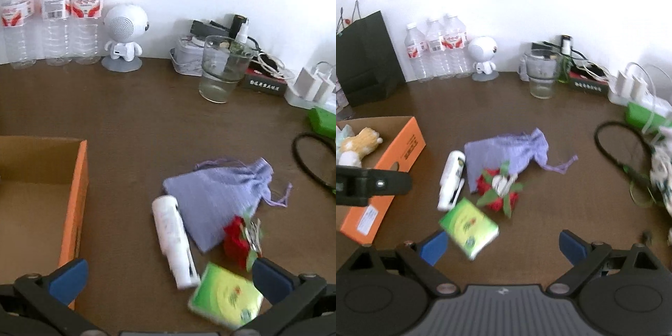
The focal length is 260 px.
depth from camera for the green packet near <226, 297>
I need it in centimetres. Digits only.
22.5
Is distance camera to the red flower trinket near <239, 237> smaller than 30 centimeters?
Yes
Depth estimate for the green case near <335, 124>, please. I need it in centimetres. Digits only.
46.7
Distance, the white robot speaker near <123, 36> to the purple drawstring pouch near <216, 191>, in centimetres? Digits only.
34.4
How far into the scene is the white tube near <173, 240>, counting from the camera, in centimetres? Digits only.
25.1
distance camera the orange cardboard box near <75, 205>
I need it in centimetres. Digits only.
21.1
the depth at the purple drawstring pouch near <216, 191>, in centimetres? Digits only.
29.8
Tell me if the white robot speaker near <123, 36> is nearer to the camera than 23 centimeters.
No
